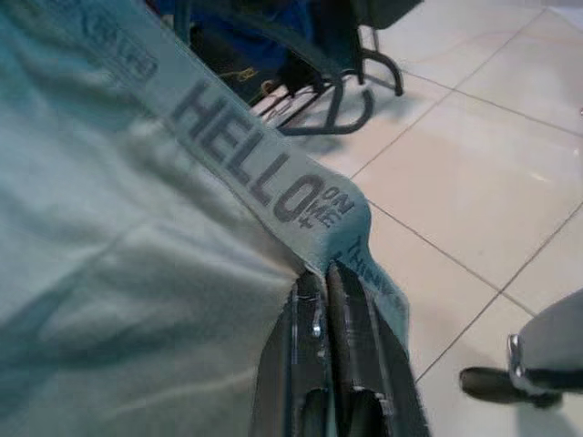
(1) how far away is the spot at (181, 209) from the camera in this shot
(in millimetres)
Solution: 132 millimetres.
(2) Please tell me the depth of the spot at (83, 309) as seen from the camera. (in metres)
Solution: 0.112 metres.
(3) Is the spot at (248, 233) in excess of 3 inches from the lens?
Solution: Yep.
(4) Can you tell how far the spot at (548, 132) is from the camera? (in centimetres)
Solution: 102.2 centimetres.
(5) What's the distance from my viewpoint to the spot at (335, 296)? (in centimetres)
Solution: 9.1 centimetres.
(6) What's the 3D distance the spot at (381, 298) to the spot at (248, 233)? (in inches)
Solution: 1.9 inches.
